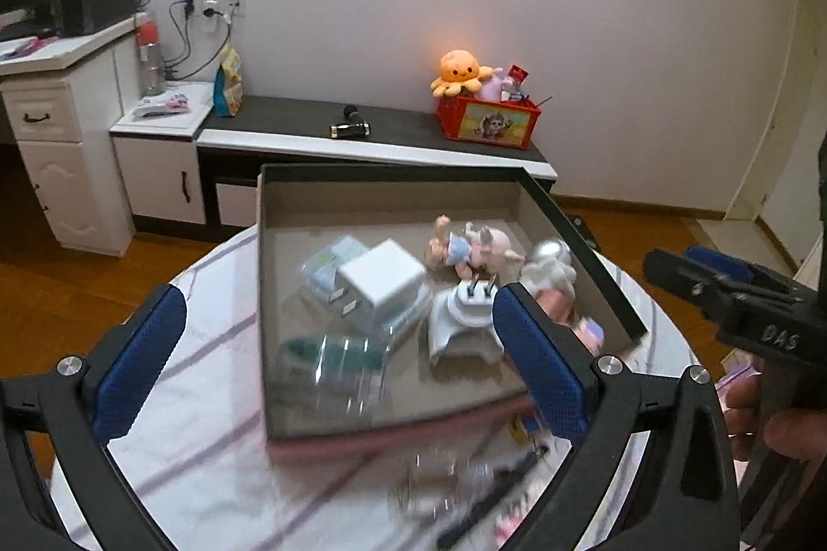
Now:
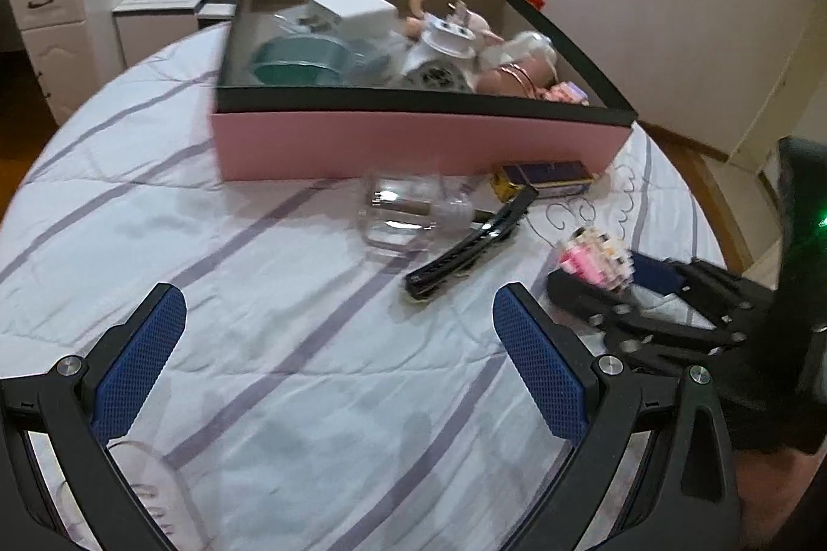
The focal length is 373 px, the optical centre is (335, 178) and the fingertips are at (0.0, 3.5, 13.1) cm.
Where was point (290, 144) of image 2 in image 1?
[336, 449]
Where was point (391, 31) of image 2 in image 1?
[419, 289]
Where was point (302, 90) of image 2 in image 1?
[344, 426]
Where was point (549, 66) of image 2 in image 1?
[569, 295]
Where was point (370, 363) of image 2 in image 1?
out of view
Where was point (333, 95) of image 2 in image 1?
[376, 427]
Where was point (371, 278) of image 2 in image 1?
[409, 536]
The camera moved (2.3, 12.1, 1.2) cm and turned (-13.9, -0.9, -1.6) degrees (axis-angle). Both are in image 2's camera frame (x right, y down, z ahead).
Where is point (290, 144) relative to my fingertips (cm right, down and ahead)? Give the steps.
Match in image 1: (336, 449)
Lens distortion: too large to triangulate
Depth ≈ 18.2 cm
Right of the camera = (x - centre x) × depth / focal length = (290 - 335) × 18.2 / 373 = -2.2 cm
Down from the camera = (y - centre y) × depth / focal length = (144 - 178) × 18.2 / 373 = -1.7 cm
From the fingertips = (right, down, depth) - fingertips = (-2.2, -1.7, 18.2) - (0.0, 3.5, 13.1) = (-2.2, -5.2, 5.1) cm
Between the fingers? no
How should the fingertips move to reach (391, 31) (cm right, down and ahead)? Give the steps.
Match in image 1: (419, 289)
Lens distortion: too large to triangulate
Depth ≈ 24.8 cm
Right of the camera ≈ 3.9 cm
Down from the camera ≈ -10.4 cm
From the fingertips = (right, down, depth) - fingertips = (3.9, -10.4, 24.8) - (0.0, 3.5, 13.1) = (3.9, -13.9, 11.7) cm
Between the fingers? no
